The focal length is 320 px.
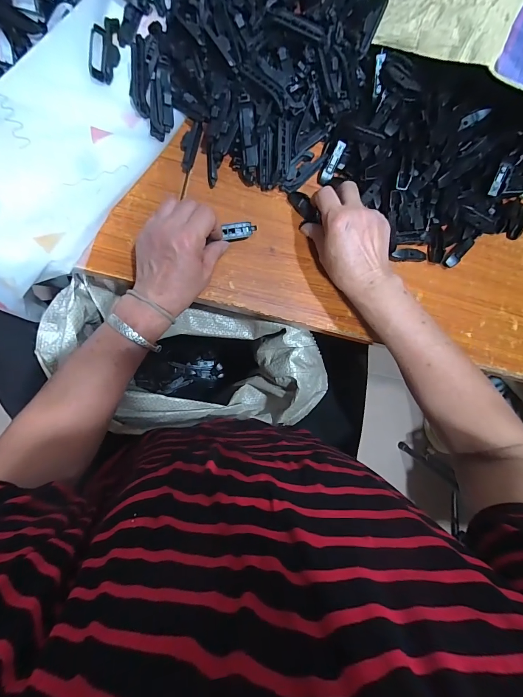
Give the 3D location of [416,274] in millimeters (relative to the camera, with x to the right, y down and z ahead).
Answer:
(215, -103, 444)

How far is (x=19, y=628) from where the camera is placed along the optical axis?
16.8 cm

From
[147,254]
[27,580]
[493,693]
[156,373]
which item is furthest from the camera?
[156,373]

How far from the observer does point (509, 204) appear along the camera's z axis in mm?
461

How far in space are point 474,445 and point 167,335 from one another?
401 millimetres

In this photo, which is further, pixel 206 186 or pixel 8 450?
pixel 206 186

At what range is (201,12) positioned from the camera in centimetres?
36.8

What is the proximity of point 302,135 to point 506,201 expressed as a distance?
31.6cm

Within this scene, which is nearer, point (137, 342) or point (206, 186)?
point (137, 342)

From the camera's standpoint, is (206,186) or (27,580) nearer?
(27,580)

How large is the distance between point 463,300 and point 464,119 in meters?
0.23

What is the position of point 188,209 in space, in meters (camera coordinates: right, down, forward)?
(-0.077, -0.146, 0.338)

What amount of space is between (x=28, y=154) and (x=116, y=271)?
144mm

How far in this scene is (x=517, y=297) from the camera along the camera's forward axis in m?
0.47

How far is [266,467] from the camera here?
0.29 meters

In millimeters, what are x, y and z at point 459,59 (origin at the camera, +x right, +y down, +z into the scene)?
(219, -319, 354)

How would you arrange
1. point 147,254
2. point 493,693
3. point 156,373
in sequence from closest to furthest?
point 493,693
point 147,254
point 156,373

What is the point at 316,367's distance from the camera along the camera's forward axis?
472 millimetres

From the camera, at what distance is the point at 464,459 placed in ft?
1.08

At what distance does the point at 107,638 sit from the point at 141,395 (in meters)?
0.32

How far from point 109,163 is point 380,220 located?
0.32 metres

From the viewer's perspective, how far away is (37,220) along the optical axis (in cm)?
35.6

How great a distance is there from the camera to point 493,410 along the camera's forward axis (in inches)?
12.11
